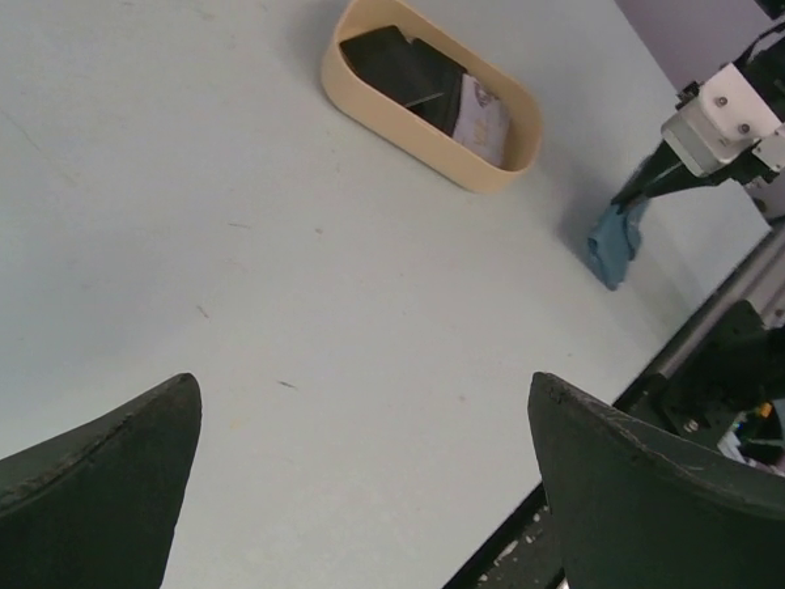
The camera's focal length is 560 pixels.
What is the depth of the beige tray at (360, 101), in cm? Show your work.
Real size ~ 19.2 cm
Opposite edges: (335, 30), (529, 166)
Size in the image = sqrt((529 - 335)**2 + (166 - 30)**2) = 237 px
Distance from the camera = focal length * real size / size in the image = 560 * 19.2 / 237 = 45.4 cm
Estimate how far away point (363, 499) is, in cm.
36.5
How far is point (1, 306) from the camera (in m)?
0.31
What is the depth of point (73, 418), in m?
0.31
